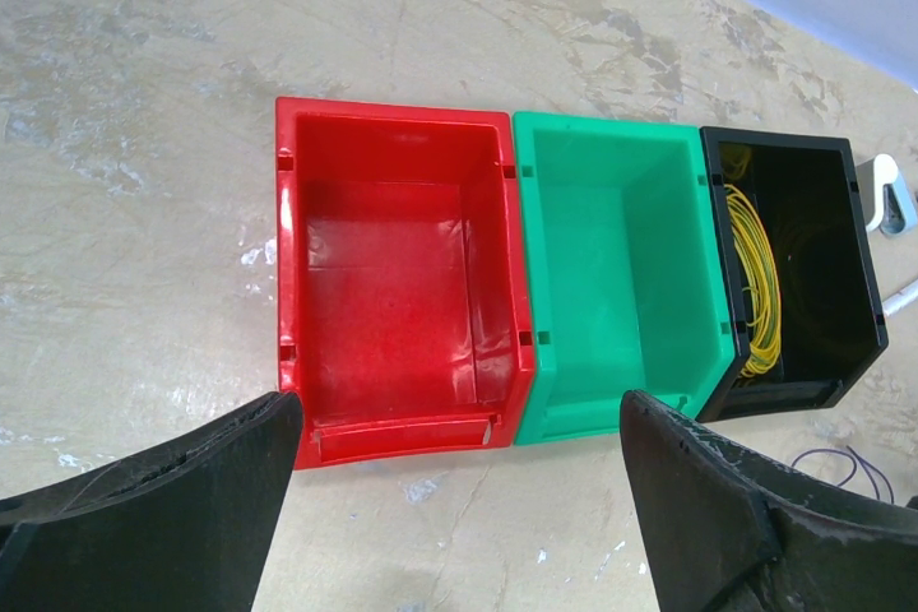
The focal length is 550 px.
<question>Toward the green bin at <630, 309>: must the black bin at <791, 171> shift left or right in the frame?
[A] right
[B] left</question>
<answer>B</answer>
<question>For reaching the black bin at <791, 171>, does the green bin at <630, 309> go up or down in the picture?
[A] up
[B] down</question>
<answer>A</answer>
